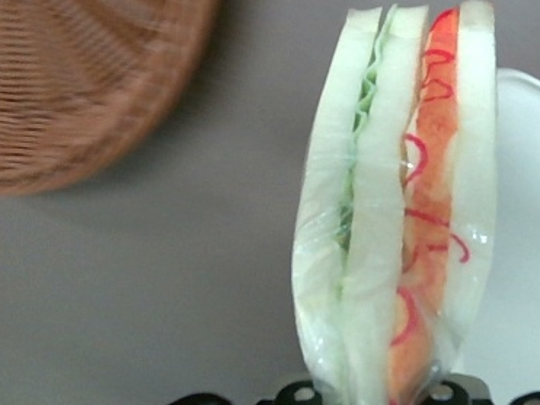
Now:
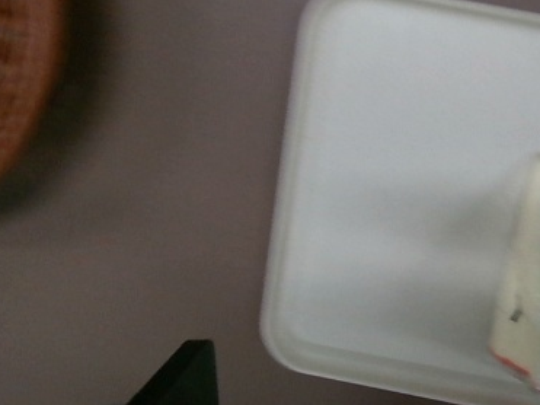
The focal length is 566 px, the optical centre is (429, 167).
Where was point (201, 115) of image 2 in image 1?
hidden
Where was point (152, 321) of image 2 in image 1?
[201, 333]
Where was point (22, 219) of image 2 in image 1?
[93, 199]
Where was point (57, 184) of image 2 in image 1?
[141, 175]
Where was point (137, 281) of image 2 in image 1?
[198, 292]
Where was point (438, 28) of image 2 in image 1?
out of view
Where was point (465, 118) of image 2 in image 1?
out of view
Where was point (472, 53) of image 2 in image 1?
out of view
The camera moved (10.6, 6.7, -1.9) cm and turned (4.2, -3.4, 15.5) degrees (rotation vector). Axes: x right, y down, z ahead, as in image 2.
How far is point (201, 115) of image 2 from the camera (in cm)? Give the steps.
Match in image 1: hidden, so can't triangulate
Depth by eye ≈ 37.8 cm
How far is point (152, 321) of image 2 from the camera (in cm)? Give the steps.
Match in image 1: (201, 333)
Lens distortion: small
Corrected for the turn = (201, 333) rotated by (-4.2, 3.4, -15.5) degrees = (291, 426)
Shift in x = 291 - 152 = 139 px
Pixels from centre = 291 - 429 = -138 px
Depth = (focal length · move right - pixels from centre · move ahead) / shift = (566 · 10.6 - (-138) · (-1.9)) / 139 = (5999.6 - 262.2) / 139 = 5737.4 / 139 = 41.3 cm
